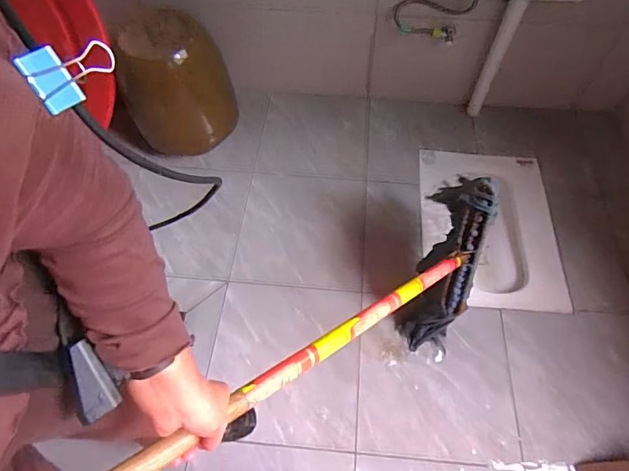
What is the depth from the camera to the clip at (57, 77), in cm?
18.6
